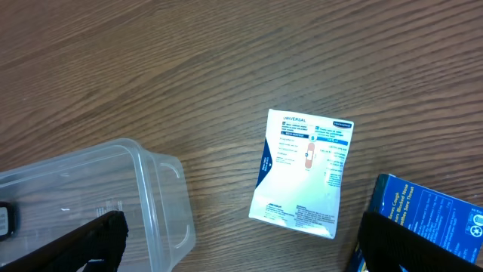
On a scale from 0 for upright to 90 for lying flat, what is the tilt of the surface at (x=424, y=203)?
85°.
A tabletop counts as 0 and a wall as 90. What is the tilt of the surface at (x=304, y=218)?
8°.
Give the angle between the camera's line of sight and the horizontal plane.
76°.
